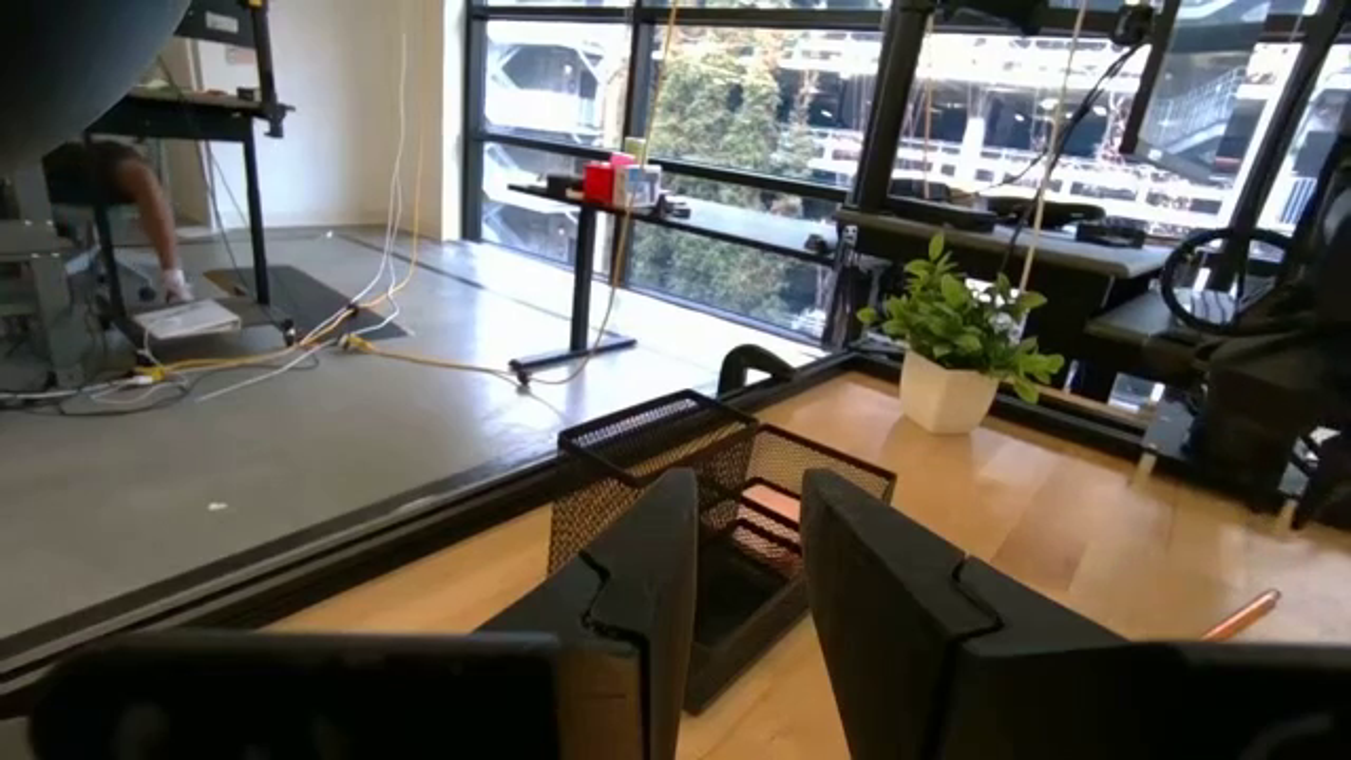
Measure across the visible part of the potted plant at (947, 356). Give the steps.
Actual size: about 14.5 cm
Edge pixels: (904, 401), (1012, 290)
Size in pixels = sqrt((1012 - 904)^2 + (401 - 290)^2) = 155 px
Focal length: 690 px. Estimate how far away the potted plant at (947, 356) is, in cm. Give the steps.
Distance from the camera = focal length * actual size / size in pixels = 690 * 14.5 / 155 = 64.5 cm
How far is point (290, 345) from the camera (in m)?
2.872
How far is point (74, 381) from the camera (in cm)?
232.3
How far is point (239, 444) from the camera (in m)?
2.092
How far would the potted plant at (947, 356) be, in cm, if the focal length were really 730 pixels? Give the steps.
Distance from the camera = focal length * actual size / size in pixels = 730 * 14.5 / 155 = 68.3 cm
